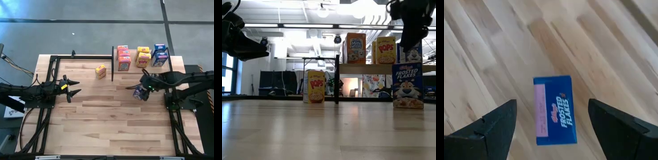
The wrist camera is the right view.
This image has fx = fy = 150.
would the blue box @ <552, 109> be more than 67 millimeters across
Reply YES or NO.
NO
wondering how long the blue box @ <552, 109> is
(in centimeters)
7.0 centimeters
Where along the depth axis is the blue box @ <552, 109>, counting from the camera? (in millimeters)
152 millimeters
